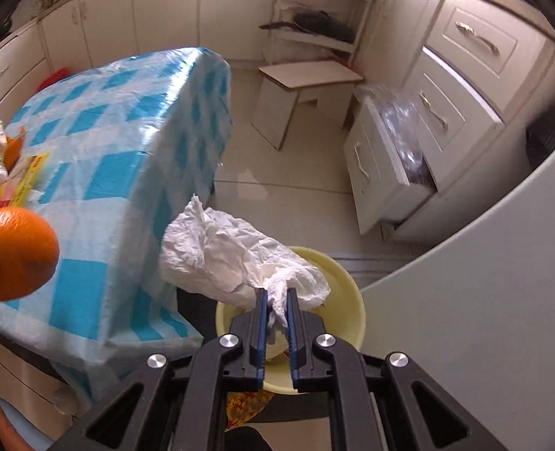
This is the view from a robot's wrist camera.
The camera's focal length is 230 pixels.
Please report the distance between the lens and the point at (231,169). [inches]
Maybe 29 inches.
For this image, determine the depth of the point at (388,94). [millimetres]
484 millimetres.
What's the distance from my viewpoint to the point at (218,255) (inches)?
Depth: 5 inches.
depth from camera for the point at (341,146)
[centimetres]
The camera is 87 centimetres from the point at (341,146).
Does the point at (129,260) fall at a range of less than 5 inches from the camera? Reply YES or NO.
NO
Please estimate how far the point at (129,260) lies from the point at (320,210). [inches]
About 24 inches.
